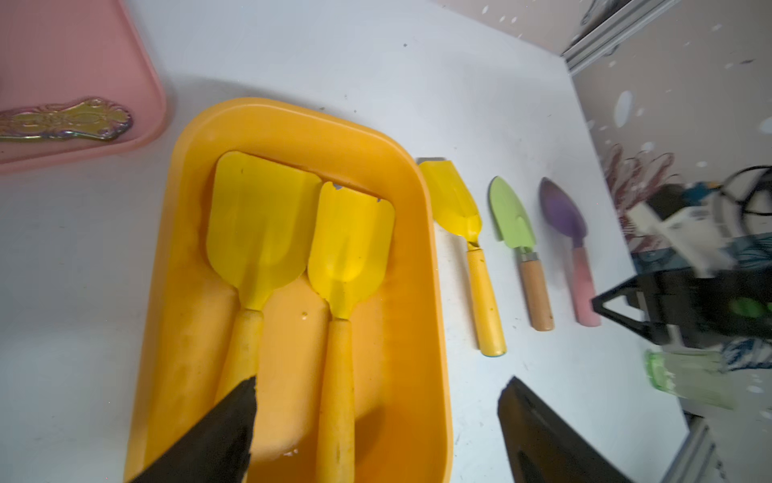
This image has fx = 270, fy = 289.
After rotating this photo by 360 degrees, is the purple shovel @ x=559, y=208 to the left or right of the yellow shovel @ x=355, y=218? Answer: Right.
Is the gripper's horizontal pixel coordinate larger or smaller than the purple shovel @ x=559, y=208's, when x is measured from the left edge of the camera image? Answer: Smaller.
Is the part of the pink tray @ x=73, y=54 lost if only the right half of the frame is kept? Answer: Yes.
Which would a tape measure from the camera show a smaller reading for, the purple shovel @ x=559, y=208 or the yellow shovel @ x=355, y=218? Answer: The yellow shovel.
